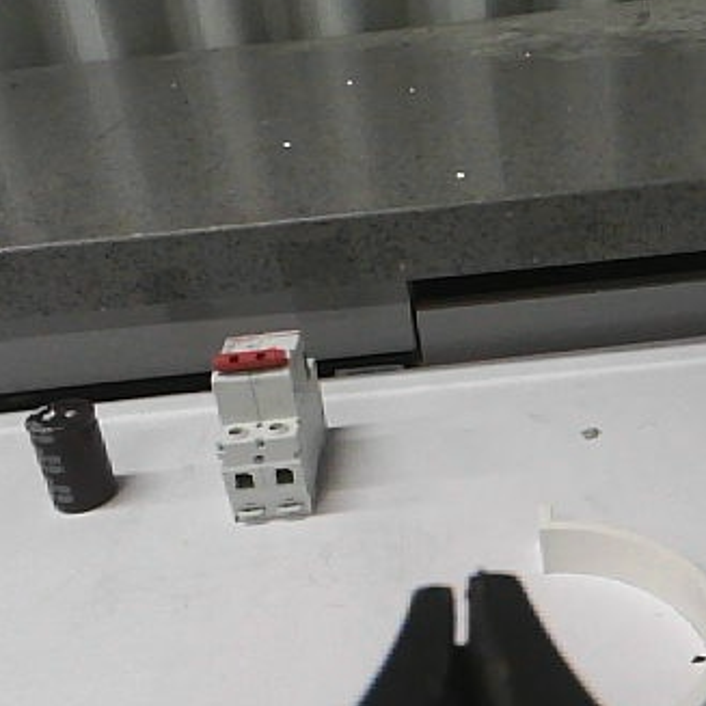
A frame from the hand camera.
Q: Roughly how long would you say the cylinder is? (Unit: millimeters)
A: 52 mm
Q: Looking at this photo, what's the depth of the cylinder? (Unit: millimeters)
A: 485 mm
